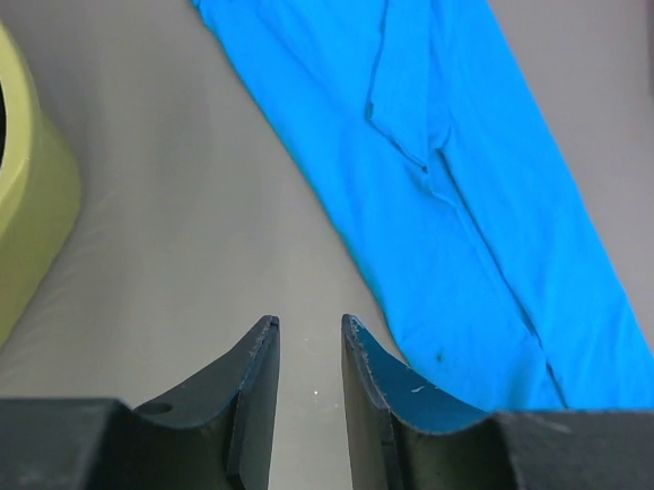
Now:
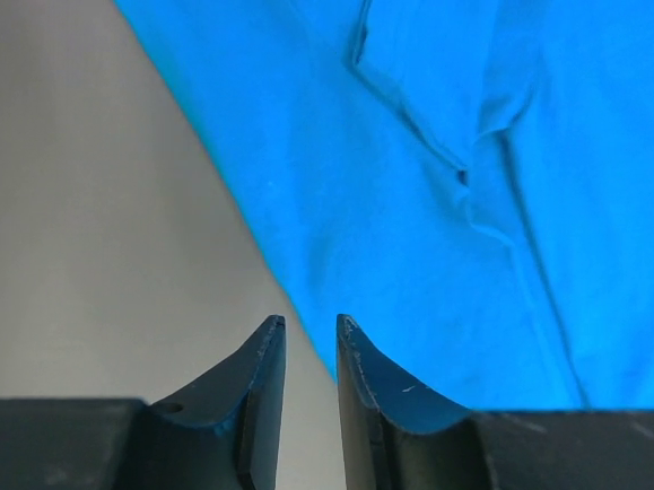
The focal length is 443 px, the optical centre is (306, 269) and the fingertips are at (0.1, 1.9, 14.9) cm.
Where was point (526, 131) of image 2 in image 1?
[452, 149]
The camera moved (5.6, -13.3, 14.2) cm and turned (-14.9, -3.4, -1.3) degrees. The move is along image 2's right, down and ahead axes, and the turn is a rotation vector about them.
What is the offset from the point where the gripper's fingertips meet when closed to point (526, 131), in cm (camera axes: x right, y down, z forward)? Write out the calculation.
Match in image 1: (452, 149)
Lens distortion: small
Corrected for the turn = (452, 149) rotated by (14.9, 3.4, 1.3) degrees = (505, 12)
Parallax in y = 12 - 131 = -119 px
Pixels from centre = 12 - 269 = -257 px
Depth = (focal length * move down - pixels from centre * move ahead) / parallax = (443 * (-13.3) - (-257) * 14.2) / (-119) = (-5891.9 - (-3649.4)) / (-119) = -2242.5 / (-119) = 18.8 cm
Right of the camera ~ 9.5 cm
Down from the camera ~ -5.9 cm
Offset = (right, down, depth) - fingertips = (9.5, -5.9, 18.8) - (0.1, 1.9, 14.9) = (9.4, -7.8, 3.9) cm
Between the fingers? no
